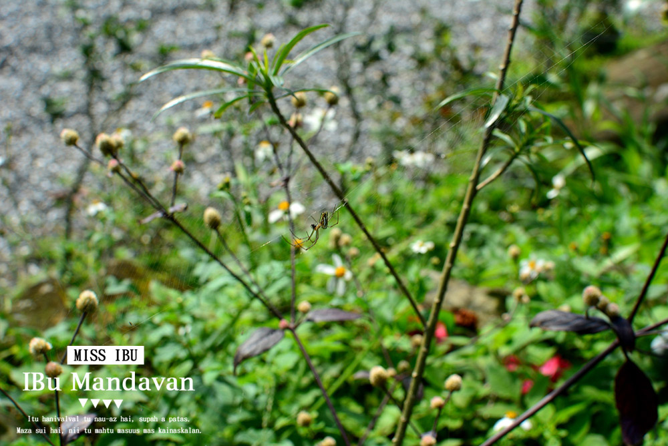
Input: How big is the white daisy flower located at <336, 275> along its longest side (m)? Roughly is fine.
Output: Somewhere around 0.03 m.
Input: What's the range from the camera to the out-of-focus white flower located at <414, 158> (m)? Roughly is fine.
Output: Roughly 0.48 m from the viewpoint.
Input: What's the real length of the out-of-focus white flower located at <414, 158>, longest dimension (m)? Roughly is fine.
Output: It's about 0.03 m long.
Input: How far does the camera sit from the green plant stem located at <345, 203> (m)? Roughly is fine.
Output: The depth is 0.39 m.
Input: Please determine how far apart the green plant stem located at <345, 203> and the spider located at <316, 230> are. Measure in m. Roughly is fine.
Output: Close to 0.02 m.
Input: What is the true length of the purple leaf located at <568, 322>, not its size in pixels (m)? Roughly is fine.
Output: Around 0.05 m, longest side.
